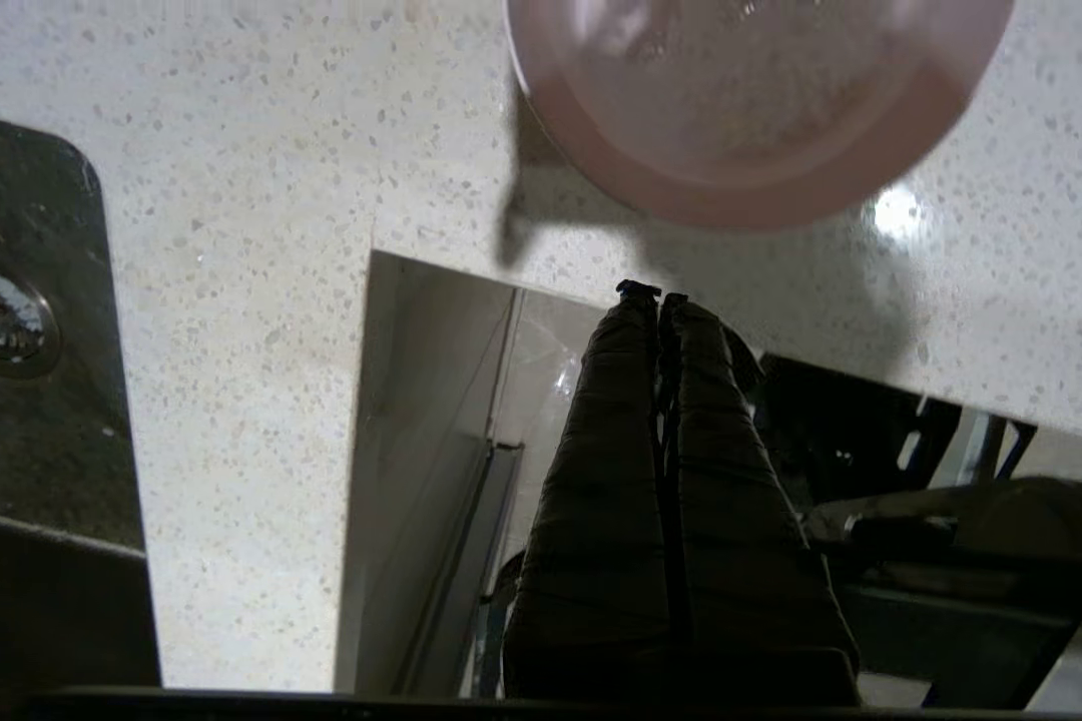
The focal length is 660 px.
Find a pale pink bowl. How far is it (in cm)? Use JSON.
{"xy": [747, 101], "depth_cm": 20.3}
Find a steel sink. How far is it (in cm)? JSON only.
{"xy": [6, 319], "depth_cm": 52.0}
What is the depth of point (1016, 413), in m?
0.251
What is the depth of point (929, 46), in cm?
17.3
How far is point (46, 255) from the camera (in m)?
0.486
